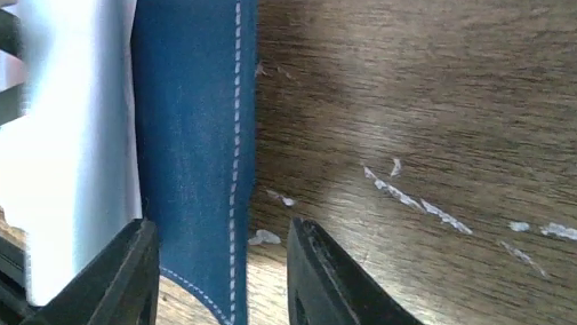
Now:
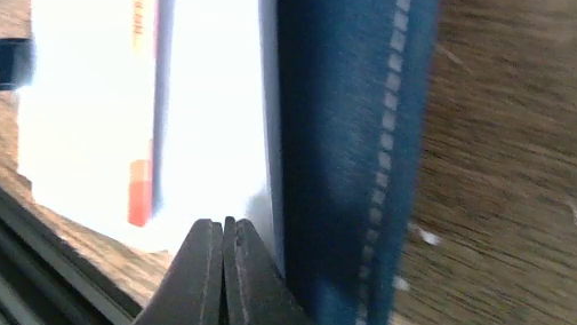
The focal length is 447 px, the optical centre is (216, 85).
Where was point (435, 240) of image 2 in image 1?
[292, 203]
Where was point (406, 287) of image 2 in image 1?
[278, 241]
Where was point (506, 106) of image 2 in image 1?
[321, 104]
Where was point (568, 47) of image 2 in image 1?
[347, 62]
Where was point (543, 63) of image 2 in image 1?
[336, 73]
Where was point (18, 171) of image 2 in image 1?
out of view
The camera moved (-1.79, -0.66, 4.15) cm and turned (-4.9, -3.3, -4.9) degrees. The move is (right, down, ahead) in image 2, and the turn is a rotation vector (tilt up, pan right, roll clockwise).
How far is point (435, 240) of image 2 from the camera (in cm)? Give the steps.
Match in image 1: (292, 203)
Lens distortion: small
Without the rotation = (292, 203) rotated by (4.9, 3.3, 4.9) degrees = (308, 171)
Parallax in x = 308 - 435 = -127 px
Pixels from centre = 308 - 216 = 92 px
Depth = (focal length · move right - pixels from centre · move ahead) / parallax = (447 · (-1.79) - 92 · 4.15) / (-127) = (-800.13 - 381.8) / (-127) = -1181.93 / (-127) = 9.3 cm
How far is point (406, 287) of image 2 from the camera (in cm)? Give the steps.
Match in image 1: (278, 241)
Lens distortion: small
Without the rotation = (278, 241) rotated by (4.9, 3.3, 4.9) degrees = (291, 206)
Parallax in x = 291 - 406 = -115 px
Pixels from centre = 291 - 216 = 75 px
Depth = (focal length · move right - pixels from centre · move ahead) / parallax = (447 · (-1.79) - 75 · 4.15) / (-115) = (-800.13 - 311.25) / (-115) = -1111.38 / (-115) = 9.7 cm
